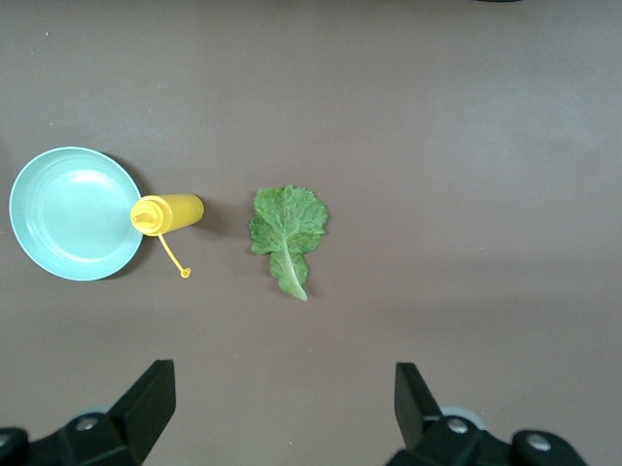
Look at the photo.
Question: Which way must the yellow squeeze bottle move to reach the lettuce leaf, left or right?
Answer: right

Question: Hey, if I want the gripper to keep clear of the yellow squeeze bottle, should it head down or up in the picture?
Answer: down

